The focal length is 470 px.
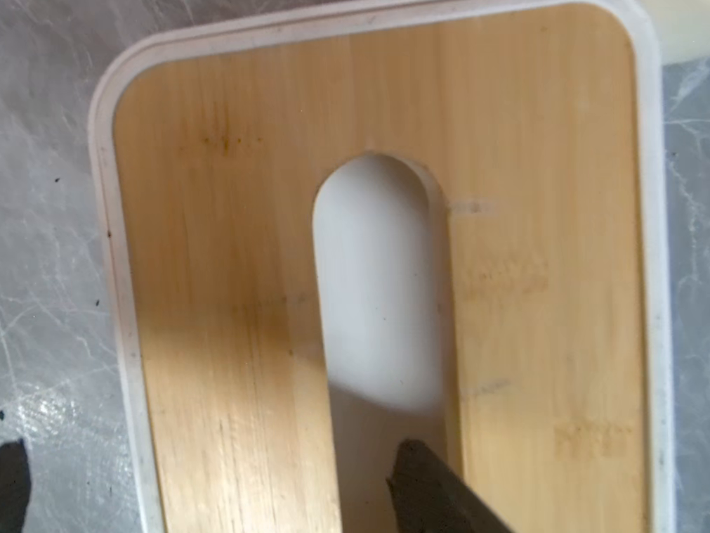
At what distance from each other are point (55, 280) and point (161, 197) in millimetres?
81

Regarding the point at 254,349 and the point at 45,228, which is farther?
the point at 45,228

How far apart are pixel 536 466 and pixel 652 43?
0.094 metres

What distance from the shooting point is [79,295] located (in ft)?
0.488

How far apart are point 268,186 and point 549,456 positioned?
3.61 inches

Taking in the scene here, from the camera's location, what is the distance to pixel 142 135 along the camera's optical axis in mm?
92

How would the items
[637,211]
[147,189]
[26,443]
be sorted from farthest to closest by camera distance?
[26,443] → [637,211] → [147,189]

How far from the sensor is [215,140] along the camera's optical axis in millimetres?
98

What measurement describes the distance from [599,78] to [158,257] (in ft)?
0.343

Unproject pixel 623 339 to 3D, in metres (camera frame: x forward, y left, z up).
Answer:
(0.136, -0.059, -0.014)

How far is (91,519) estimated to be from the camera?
0.167 metres

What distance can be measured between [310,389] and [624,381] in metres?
0.074

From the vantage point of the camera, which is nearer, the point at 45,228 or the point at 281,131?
the point at 281,131

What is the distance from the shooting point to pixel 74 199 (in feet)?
0.464

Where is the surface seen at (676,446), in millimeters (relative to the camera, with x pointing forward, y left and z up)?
(224, -110, -58)

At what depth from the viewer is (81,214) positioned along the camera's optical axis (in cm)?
14.3

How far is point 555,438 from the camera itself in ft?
0.452

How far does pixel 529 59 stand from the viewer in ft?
0.376

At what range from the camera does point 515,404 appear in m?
0.133

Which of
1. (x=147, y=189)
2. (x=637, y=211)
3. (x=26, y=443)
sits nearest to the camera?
(x=147, y=189)

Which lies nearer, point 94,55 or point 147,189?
point 147,189

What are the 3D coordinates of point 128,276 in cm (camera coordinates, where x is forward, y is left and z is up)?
(9.8, 5.0, -0.3)
